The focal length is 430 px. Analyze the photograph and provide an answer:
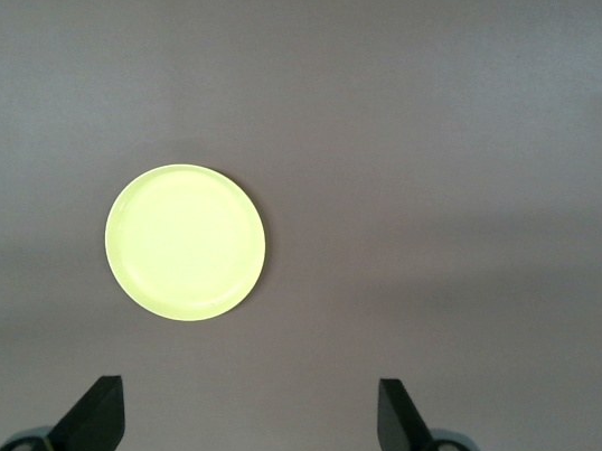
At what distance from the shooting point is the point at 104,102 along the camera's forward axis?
1.589 ft

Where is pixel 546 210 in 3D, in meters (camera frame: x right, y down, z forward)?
(0.286, -0.017, 0.512)

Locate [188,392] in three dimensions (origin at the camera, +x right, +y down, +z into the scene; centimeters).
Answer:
(-14.5, 21.4, 54.6)

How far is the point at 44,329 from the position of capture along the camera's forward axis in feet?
1.74

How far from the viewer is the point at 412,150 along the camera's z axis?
0.50 metres

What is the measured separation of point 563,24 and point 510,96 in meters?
0.09

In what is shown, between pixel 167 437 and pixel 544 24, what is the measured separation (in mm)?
668

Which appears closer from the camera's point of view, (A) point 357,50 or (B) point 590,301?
(A) point 357,50

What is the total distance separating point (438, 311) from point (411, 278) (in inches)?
2.16

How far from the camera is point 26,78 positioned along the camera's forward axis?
47.8cm

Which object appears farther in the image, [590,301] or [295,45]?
[590,301]

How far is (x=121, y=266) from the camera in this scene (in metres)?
0.51

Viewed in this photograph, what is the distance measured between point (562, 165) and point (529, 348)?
22.5 centimetres

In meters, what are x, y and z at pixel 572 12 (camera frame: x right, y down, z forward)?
(0.292, -0.229, 0.477)

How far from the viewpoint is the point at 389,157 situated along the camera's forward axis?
19.66 inches

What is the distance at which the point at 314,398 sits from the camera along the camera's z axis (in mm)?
549

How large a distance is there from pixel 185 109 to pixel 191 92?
0.02 m

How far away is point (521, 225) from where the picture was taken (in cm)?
51.5

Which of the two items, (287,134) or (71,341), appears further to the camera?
(71,341)

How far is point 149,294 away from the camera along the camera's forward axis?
0.52m

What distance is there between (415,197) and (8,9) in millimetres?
502
